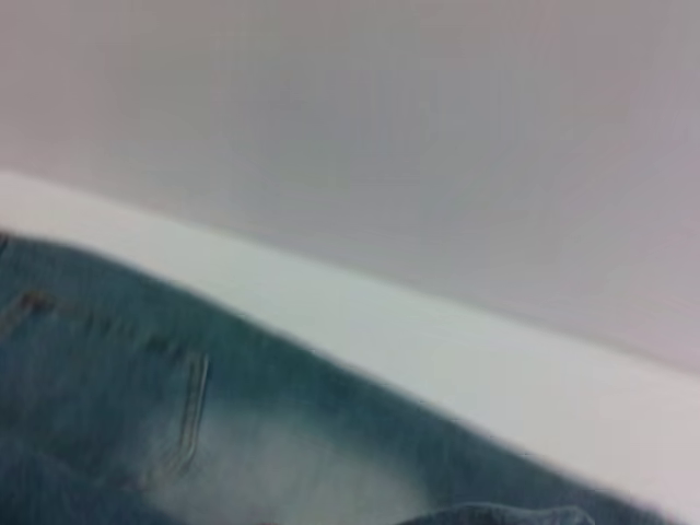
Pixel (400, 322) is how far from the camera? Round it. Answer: roughly 43 cm
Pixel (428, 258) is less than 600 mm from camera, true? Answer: yes
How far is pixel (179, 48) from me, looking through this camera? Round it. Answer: roughly 38 cm
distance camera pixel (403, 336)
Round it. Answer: roughly 42 cm
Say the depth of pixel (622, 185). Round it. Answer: roughly 37 cm
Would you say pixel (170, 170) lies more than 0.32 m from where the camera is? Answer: yes
